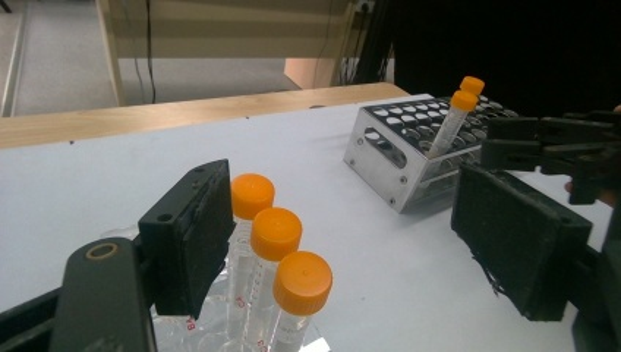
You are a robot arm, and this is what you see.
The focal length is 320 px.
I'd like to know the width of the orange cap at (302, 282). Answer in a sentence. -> Side to side, the width of the orange cap at (302, 282) is about 1.9 centimeters.
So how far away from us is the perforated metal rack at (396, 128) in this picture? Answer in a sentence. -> The distance from the camera to the perforated metal rack at (396, 128) is 32.8 centimeters.
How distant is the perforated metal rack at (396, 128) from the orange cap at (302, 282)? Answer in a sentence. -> The distance of the orange cap at (302, 282) from the perforated metal rack at (396, 128) is about 25.0 centimeters.
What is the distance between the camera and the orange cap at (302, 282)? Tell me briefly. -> The orange cap at (302, 282) sits 11.1 centimeters from the camera.
